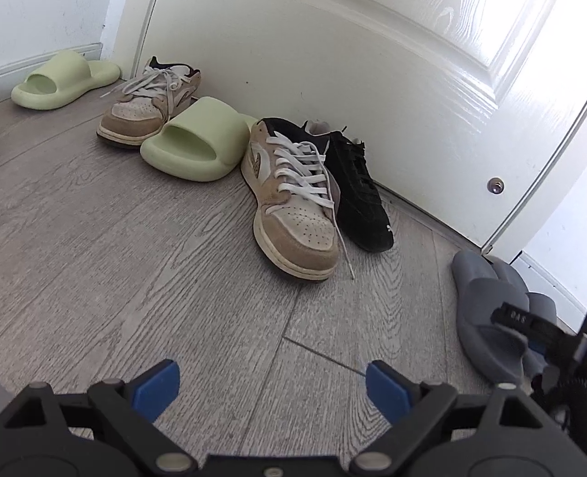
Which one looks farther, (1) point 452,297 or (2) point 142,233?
(1) point 452,297

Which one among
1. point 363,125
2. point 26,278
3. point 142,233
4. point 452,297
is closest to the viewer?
point 26,278

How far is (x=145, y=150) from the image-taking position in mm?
397

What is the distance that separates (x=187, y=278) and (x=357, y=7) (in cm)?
51.3

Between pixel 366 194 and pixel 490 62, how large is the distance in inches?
13.80

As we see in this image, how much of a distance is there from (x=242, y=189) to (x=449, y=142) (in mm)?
387

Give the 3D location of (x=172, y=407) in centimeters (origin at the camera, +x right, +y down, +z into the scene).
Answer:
(-8.6, 11.9, 20.7)

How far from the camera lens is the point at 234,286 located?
321 millimetres

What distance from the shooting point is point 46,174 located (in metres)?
0.326

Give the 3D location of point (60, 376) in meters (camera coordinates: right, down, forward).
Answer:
(-0.166, 0.094, 0.182)

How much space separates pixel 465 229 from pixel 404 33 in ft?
1.319

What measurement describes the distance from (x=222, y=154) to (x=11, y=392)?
0.364 m

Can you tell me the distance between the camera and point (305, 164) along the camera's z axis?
405 mm

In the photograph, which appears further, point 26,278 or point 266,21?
point 266,21

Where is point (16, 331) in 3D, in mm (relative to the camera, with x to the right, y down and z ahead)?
(-213, 64, 186)

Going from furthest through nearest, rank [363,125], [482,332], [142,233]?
[363,125], [482,332], [142,233]

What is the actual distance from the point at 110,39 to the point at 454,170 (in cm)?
76.9

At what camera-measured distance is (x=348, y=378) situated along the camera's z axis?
0.293 metres

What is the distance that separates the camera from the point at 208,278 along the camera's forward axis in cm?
31.6

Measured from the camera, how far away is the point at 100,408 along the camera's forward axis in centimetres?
6.8

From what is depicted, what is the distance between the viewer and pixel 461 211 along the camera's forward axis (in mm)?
621

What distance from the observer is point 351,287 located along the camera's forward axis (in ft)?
1.298

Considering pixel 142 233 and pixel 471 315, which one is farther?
pixel 471 315
